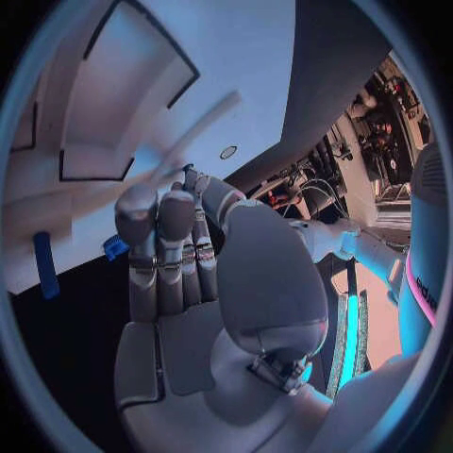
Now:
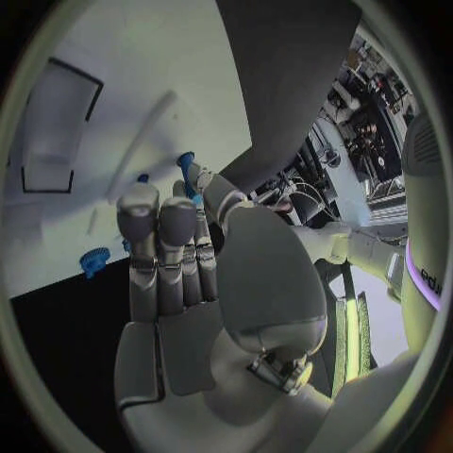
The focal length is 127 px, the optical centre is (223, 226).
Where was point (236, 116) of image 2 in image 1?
[277, 117]
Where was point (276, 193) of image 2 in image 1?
[286, 182]
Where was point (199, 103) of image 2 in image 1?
[254, 104]
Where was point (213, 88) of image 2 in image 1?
[269, 93]
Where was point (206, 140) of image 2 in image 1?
[248, 135]
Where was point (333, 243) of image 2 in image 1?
[342, 240]
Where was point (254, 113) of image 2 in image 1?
[290, 115]
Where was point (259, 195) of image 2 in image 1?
[269, 182]
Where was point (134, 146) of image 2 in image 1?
[190, 136]
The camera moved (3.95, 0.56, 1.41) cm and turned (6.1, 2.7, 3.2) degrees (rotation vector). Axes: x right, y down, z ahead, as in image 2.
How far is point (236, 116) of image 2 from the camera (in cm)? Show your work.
Same point in image 1: (277, 117)
Lens distortion: too large to triangulate
Depth ≈ 12.8 cm
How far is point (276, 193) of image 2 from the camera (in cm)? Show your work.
Same point in image 1: (286, 182)
Lens distortion: too large to triangulate
Depth ≈ 154.4 cm
